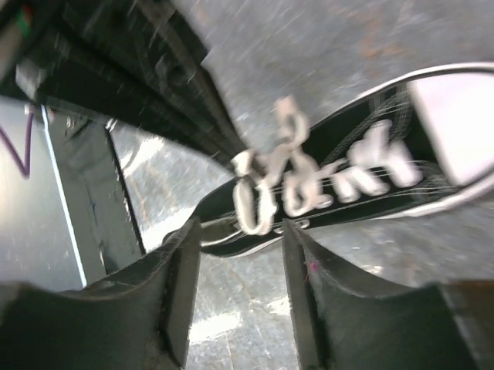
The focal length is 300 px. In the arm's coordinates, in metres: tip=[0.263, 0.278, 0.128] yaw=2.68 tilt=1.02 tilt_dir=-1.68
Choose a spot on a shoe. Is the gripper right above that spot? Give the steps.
Shoe: pixel (405, 150)
Spot straight below the gripper: (273, 223)
Error right in the picture ~ 0.072 m
Error up in the picture ~ 0.041 m
Picture right, in the arm's axes = (cos(yaw), sin(yaw)) = (cos(2.68), sin(2.68)) = (-0.895, 0.445)
Picture up, in the arm's axes = (-sin(yaw), cos(yaw)) = (-0.445, -0.895)
Move = error right * picture right + error up * picture up = 0.072 * (-0.895, 0.445) + 0.041 * (-0.445, -0.895) = (-0.083, -0.005) m
Target = tip + move = (0.263, 0.278) + (-0.083, -0.005) = (0.180, 0.273) m
Length of the move = sqrt((-0.083)**2 + (-0.005)**2) = 0.083 m
Lined up (within 0.02 m)? 0.083 >= 0.02, so no
